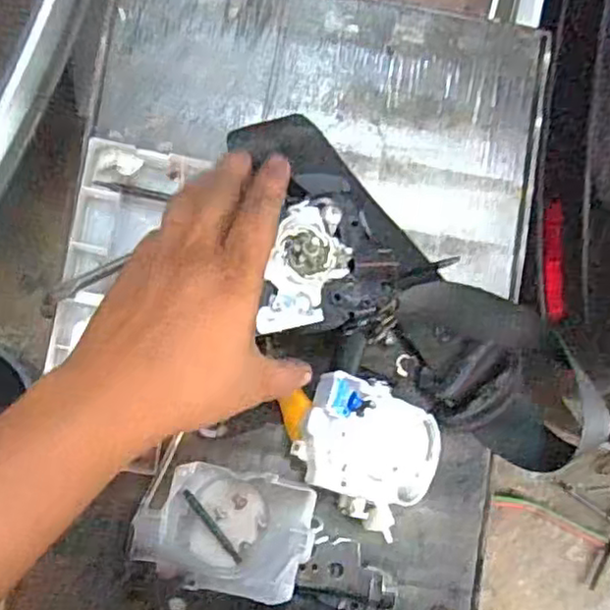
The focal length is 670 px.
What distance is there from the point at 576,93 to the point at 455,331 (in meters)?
0.650

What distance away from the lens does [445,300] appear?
47.9 centimetres

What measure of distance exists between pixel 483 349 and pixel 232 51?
28.5 cm

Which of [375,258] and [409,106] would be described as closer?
[375,258]

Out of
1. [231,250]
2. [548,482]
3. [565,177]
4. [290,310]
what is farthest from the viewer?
[548,482]

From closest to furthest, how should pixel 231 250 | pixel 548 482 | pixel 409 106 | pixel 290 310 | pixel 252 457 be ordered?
pixel 231 250 → pixel 290 310 → pixel 252 457 → pixel 409 106 → pixel 548 482

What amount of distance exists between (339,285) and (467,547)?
21.8 cm

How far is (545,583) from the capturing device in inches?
53.99

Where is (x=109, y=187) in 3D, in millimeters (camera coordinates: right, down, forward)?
(-137, -81, 471)

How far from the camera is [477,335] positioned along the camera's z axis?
0.479 meters

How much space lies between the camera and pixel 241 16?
0.514 metres

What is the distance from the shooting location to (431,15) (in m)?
0.532

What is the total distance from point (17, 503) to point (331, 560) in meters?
0.236

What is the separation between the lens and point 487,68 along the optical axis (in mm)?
528

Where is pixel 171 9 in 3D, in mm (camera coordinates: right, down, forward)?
(-99, -215, 507)

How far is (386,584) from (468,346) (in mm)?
175

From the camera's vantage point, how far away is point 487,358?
480 mm

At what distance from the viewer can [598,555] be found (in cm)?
139.9

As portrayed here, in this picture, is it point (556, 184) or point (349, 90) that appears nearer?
point (349, 90)

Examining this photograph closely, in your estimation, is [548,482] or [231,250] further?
[548,482]

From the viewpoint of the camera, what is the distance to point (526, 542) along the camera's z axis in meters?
1.373

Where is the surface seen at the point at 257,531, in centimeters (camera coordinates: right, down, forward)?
(-3.3, 16.0, 45.9)

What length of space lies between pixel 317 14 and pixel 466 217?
18.7 cm
